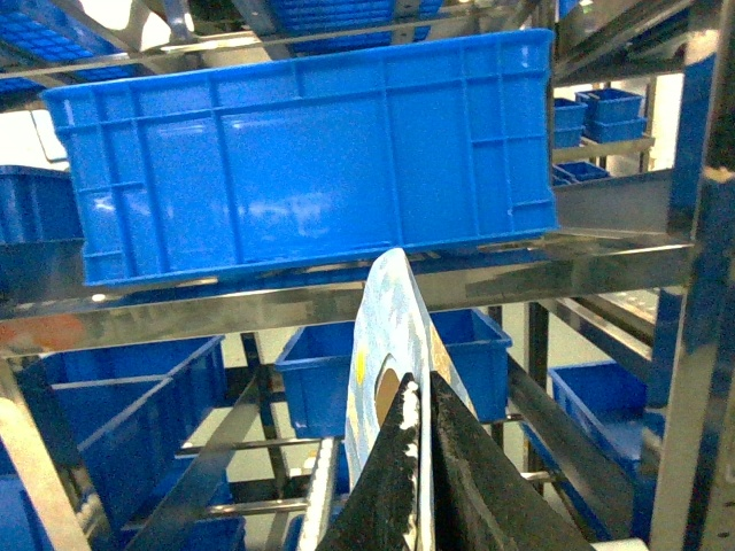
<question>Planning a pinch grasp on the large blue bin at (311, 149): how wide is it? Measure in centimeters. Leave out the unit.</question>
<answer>16.2</answer>
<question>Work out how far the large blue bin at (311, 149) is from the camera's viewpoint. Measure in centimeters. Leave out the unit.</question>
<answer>36.9</answer>
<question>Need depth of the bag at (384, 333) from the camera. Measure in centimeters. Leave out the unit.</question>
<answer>14.3</answer>
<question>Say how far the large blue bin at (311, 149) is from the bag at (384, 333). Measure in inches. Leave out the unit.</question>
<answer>10.3</answer>
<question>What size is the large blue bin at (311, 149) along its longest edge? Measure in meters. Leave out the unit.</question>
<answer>0.390</answer>
